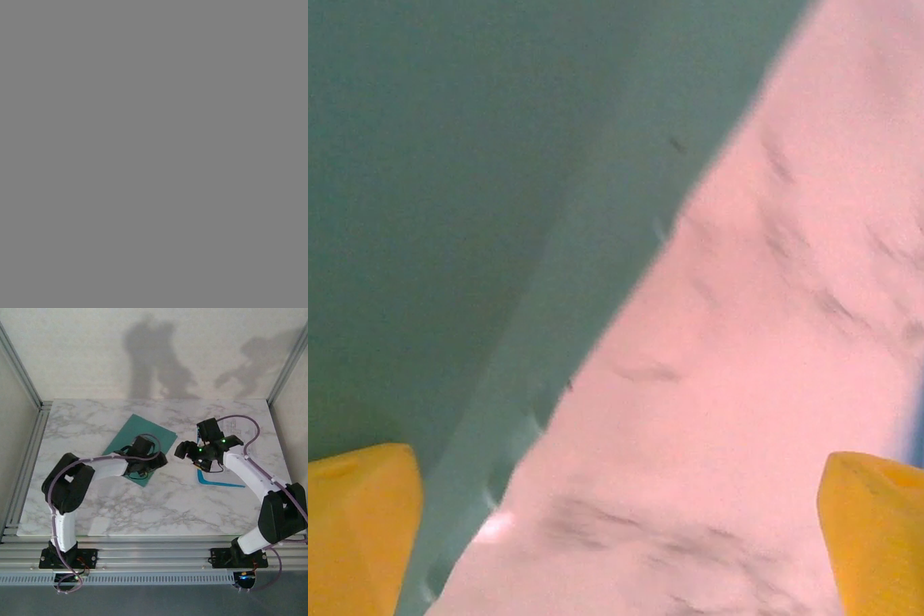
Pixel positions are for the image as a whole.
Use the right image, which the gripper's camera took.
1. The spot at pixel (470, 562) nearer to the lens than the folder at pixel (363, 192)? Reply YES or NO.
NO.
2. Is the camera closer to the spot at pixel (798, 76) than to the spot at pixel (435, 615)? Reply YES or NO.
NO.
3. what depth is the spot at pixel (344, 13) at
[inches] Number only.
3.0
